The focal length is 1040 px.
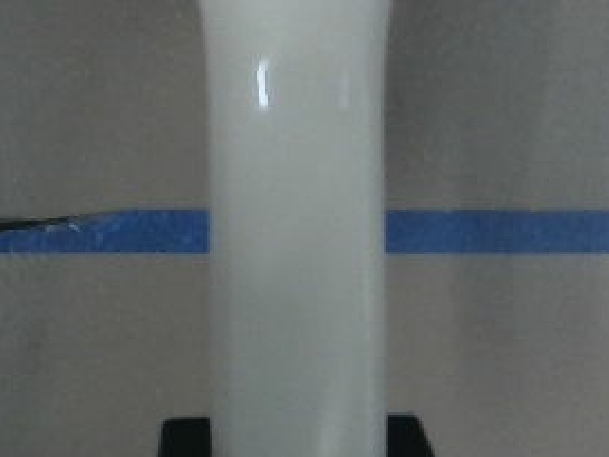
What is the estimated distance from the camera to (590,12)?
7.86 inches

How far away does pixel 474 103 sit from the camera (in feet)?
0.672

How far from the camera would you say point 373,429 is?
0.136 meters

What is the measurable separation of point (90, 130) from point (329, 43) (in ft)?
0.280

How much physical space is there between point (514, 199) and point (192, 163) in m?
0.066

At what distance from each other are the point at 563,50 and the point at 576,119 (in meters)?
0.015

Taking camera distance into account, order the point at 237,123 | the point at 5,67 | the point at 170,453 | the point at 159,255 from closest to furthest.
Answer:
the point at 237,123 < the point at 170,453 < the point at 5,67 < the point at 159,255

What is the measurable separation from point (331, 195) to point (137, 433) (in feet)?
0.388

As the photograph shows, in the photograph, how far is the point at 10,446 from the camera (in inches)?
8.88

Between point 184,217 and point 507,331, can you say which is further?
point 507,331

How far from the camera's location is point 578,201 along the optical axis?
0.713ft

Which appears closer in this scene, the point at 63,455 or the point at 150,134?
the point at 150,134

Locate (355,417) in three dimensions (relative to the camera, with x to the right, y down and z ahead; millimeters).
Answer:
(6, 23, 133)

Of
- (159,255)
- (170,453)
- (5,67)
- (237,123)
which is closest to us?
(237,123)

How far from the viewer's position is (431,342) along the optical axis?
0.228 meters

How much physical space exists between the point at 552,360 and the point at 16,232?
11.7 cm

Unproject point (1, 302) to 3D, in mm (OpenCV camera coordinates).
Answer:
(-62, 15, 210)

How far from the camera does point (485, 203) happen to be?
8.46 inches

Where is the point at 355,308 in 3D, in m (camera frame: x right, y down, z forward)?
(0.006, 0.010, 0.131)

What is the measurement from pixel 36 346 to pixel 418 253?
0.267 ft

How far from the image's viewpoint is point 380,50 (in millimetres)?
130

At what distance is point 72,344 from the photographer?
0.710 ft
